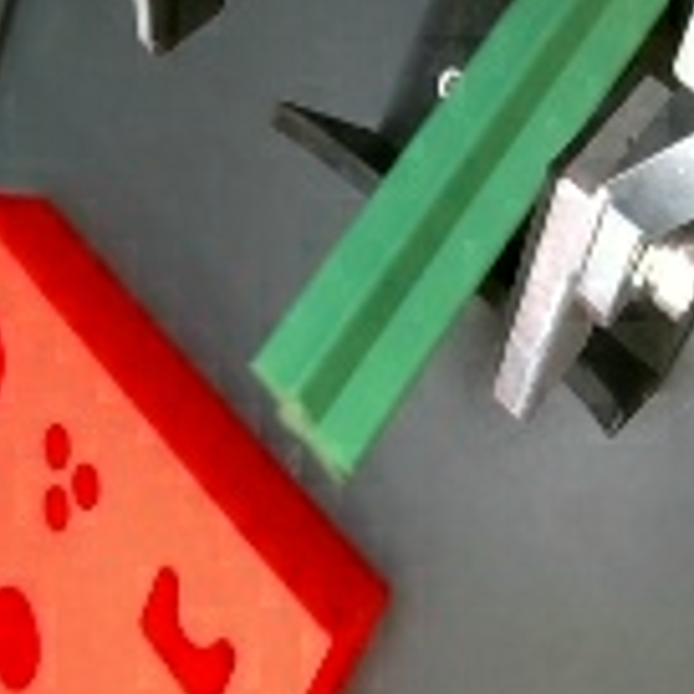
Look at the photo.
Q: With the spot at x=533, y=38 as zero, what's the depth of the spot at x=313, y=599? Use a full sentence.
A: With the spot at x=533, y=38 set to zero depth, the spot at x=313, y=599 sits at 2.1 inches.
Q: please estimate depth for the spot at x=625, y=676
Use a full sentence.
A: Judging by eye, the spot at x=625, y=676 is 10.9 inches from the camera.
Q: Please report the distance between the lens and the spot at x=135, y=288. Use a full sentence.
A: The spot at x=135, y=288 has a depth from the camera of 14.6 inches.
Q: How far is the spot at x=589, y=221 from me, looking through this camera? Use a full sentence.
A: The range from the camera to the spot at x=589, y=221 is 4.2 inches.
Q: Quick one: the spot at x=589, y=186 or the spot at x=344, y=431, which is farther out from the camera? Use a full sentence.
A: In this photo, of the spot at x=344, y=431 and the spot at x=589, y=186, the more distant one is the spot at x=344, y=431.
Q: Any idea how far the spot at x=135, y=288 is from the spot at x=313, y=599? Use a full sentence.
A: distance from the spot at x=135, y=288 to the spot at x=313, y=599 is roughly 6.0 inches
